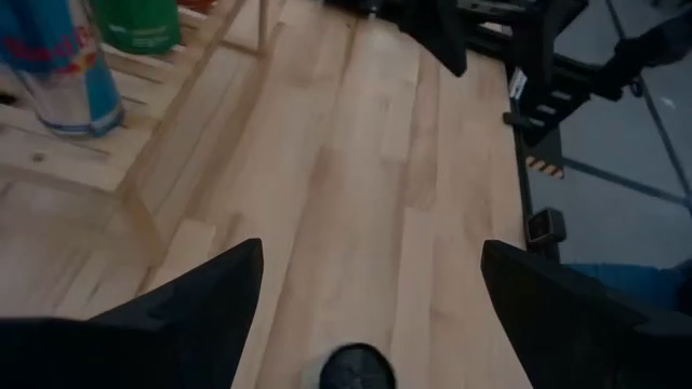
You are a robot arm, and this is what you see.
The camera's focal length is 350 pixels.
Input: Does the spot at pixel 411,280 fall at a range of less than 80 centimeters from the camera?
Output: yes
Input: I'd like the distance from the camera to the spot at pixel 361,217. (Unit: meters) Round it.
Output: Roughly 0.48 meters.
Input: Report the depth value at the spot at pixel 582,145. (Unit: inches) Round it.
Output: It's 85 inches away.
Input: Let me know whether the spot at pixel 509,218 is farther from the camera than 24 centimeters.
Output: yes
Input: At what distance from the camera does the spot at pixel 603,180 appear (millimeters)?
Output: 2052 millimeters or so.
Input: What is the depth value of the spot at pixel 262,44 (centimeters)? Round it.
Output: It's about 57 centimeters away.
